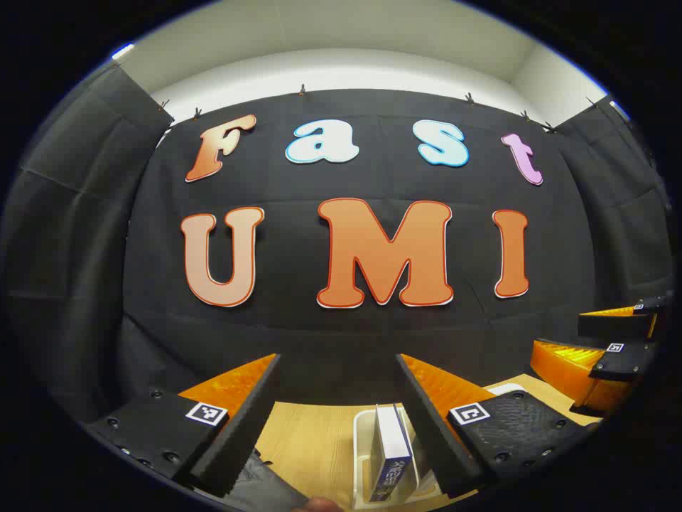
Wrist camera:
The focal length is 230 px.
Point (150,301) lies at roughly 20 inches from the camera.
Seen from the camera, of point (501,322) and point (225,154) the further one is point (225,154).
In camera coordinates, point (236,249) has a depth of 20 inches.
Subtracting the depth of point (467,410) from that of point (256,97) gives 21 inches.
The depth of point (435,289) is 19 inches.
Measured point to point, point (236,249) and point (150,301) are 14 inches apart.
